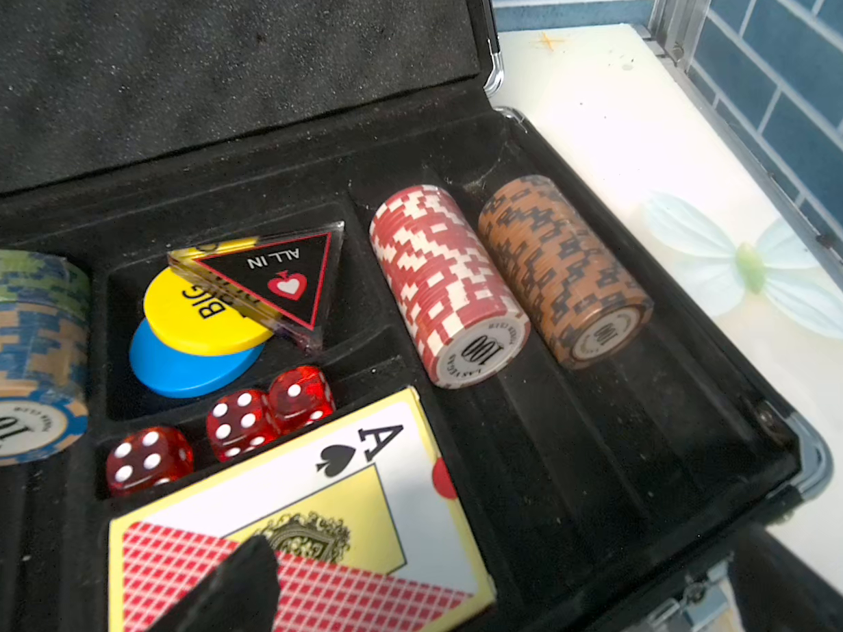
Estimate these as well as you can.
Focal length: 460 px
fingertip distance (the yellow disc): 14.4 cm
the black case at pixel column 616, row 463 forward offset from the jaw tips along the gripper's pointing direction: 5.4 cm
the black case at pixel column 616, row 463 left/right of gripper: right
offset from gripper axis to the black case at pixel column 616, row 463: right: 4.4 cm, then down: 3.7 cm
